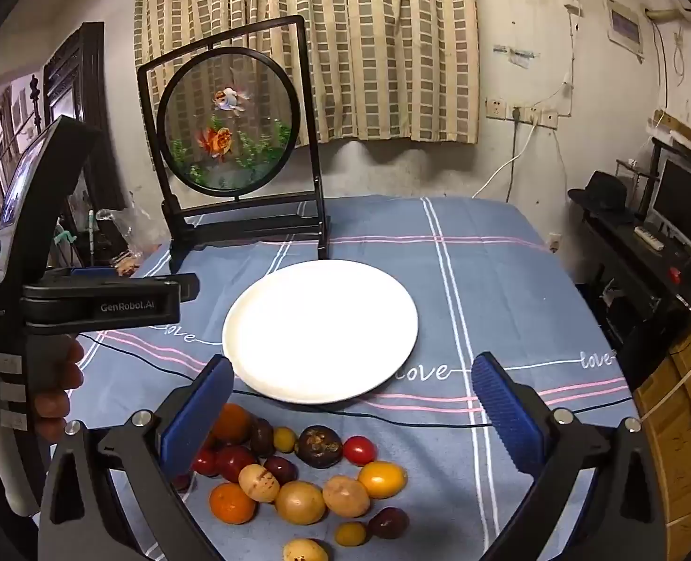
Between the surface at x=290, y=110 and the surface at x=436, y=161, what's the distance? Roughly is fine. Reply in plain English.
Answer: Around 79 centimetres, point to point.
Is the camera closer to the surface at x=290, y=110 than to the surface at x=301, y=179? Answer yes or no.
Answer: Yes.
depth from camera for the surface at x=297, y=482
Roughly is fine. Reply in plain English.
Answer: That's 21 centimetres.
Which has the lower depth value, the surface at x=266, y=258 or the surface at x=546, y=228? Reply in plain English.
Answer: The surface at x=266, y=258, I think.
Find out if the surface at x=436, y=161 is farther than 50 centimetres from the camera
Answer yes or no.
Answer: Yes.
How far away does the surface at x=340, y=388 sit from the point where this was shot? Roughly is fine. Reply in plain English.
Answer: The surface at x=340, y=388 sits about 31 centimetres away.
